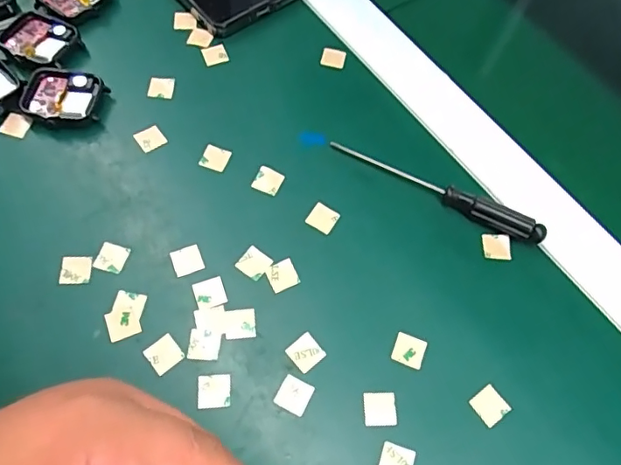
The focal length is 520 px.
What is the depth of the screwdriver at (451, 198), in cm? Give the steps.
Edge pixels: (329, 144), (544, 239)
True size across the view ≈ 13.9 cm
Apparent size = √((544 - 329)² + (239 - 144)²) = 235 px
Depth = focal length × true size / apparent size = 520 × 13.9 / 235 = 30.8 cm
